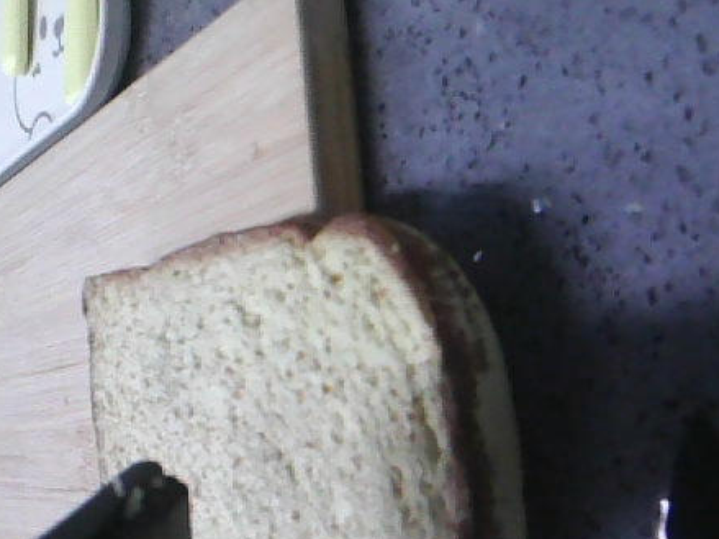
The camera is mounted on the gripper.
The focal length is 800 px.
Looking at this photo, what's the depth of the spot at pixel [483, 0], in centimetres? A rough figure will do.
~18 cm.
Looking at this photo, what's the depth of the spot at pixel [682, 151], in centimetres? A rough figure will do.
~14 cm.
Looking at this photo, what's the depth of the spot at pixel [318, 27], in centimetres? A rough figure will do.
~20 cm.
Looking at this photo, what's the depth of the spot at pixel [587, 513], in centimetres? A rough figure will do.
~15 cm.
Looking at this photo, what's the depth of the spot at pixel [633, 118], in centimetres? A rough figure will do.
~15 cm.
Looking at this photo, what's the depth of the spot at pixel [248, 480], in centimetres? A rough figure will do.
~18 cm.
